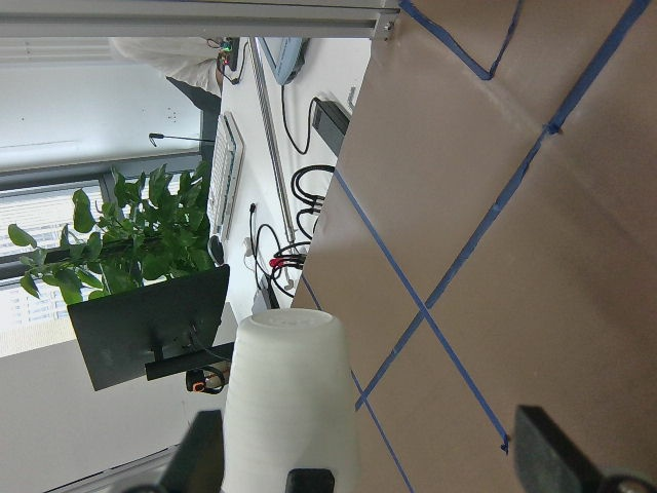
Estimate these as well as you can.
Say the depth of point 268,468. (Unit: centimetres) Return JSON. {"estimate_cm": 23.3}
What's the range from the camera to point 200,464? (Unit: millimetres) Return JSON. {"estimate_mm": 122}
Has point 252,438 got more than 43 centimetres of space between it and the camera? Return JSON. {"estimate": false}
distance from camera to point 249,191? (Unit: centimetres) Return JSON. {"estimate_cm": 124.3}
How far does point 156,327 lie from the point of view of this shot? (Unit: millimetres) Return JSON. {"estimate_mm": 1076}
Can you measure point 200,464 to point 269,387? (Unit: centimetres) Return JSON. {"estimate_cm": 12.4}
